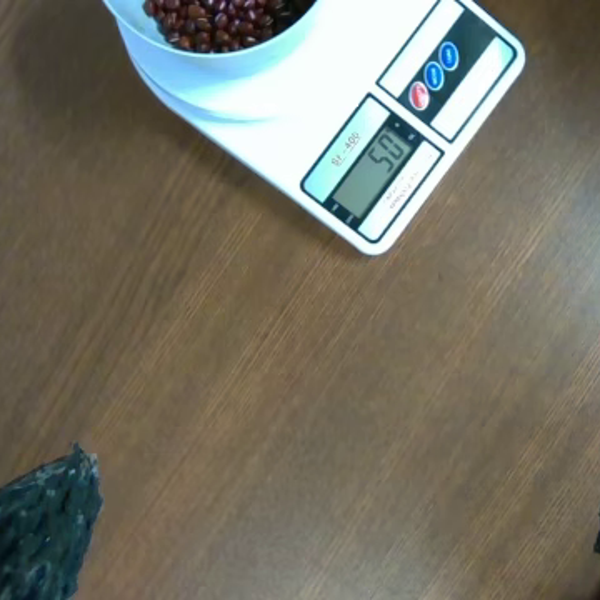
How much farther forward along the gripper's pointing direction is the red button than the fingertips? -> 0.260 meters
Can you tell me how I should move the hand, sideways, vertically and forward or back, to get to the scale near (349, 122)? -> left 0.006 meters, up 0.028 meters, forward 0.249 meters
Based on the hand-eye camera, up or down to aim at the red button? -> up
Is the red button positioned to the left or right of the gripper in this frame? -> right
